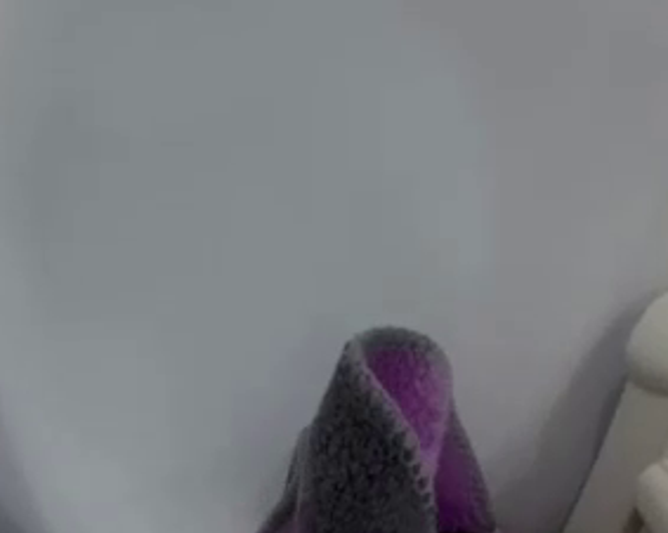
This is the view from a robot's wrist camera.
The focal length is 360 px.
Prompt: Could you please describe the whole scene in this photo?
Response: A grey and purple cloth with a stitched edge rises in a folded peak at the bottom of the picture, in front of a plain, pale grey surface. Part of an off-white object with rounded ends is visible at the right edge.

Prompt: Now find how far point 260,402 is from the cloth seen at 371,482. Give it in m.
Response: 0.066

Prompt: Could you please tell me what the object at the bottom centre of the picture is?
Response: A folded two-tone cloth.

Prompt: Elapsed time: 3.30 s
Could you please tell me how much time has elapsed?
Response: The elapsed time is 3.30 s.

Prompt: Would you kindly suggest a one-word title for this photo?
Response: Fabric

